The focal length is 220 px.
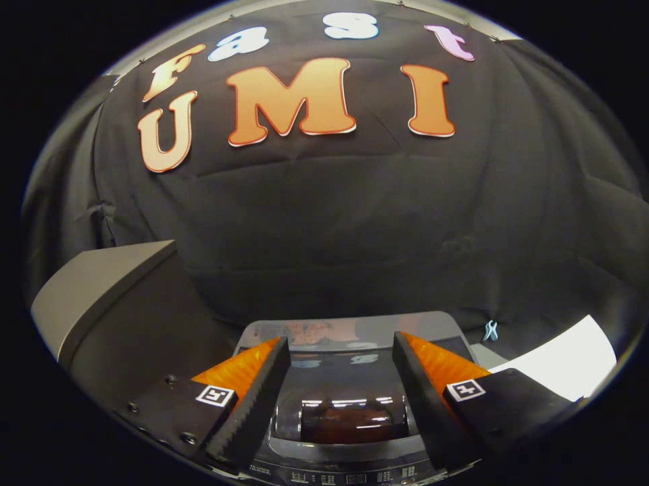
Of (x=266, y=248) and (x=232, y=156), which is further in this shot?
(x=266, y=248)

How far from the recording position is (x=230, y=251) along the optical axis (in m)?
0.71

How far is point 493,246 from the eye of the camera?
2.253 feet

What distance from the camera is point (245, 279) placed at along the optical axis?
0.77 meters

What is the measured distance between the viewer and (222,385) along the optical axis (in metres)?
0.07

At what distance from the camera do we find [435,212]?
0.64 metres

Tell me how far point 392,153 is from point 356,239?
0.33 meters

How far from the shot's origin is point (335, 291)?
2.568ft

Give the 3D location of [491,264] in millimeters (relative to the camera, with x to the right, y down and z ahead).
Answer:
(709, 106, 727)

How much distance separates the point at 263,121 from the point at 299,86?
16.2 cm

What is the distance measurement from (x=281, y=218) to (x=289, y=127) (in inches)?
12.46

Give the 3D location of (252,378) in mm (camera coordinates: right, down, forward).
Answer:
(-39, 79, 86)

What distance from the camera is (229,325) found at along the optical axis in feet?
2.96

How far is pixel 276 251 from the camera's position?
0.71m

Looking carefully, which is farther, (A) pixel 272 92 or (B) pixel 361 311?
(B) pixel 361 311

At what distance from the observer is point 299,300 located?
31.69 inches

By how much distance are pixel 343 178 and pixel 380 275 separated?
0.40 metres

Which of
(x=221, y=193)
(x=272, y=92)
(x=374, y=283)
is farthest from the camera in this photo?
(x=374, y=283)

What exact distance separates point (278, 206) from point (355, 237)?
0.866 ft

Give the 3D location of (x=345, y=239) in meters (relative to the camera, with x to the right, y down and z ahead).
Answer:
(0.065, -0.014, 0.684)

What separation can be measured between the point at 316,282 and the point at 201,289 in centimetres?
50.5

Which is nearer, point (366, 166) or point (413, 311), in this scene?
point (366, 166)

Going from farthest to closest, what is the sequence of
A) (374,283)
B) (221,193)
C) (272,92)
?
(374,283), (221,193), (272,92)
